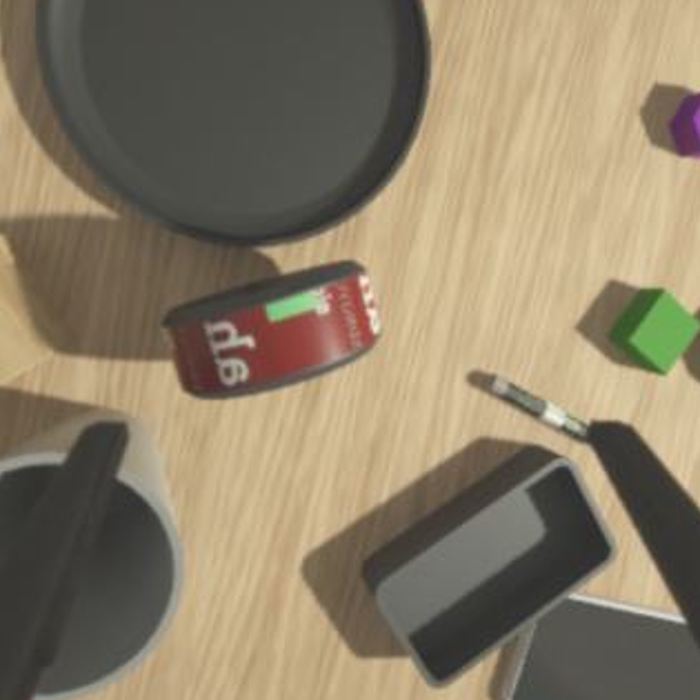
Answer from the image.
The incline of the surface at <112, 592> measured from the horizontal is 84 degrees.
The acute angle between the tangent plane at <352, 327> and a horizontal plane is 35 degrees.
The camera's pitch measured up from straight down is 17 degrees.
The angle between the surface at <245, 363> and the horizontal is 24 degrees.
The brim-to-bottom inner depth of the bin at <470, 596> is 2.1 cm.
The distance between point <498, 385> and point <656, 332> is 9.1 cm.
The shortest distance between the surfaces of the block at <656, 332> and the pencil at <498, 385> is 4.3 cm.
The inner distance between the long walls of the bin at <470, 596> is 6.2 cm.
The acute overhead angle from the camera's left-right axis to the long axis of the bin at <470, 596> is 30 degrees.
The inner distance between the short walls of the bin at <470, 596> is 11.5 cm.
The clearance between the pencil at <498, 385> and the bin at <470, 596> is 1.2 cm.
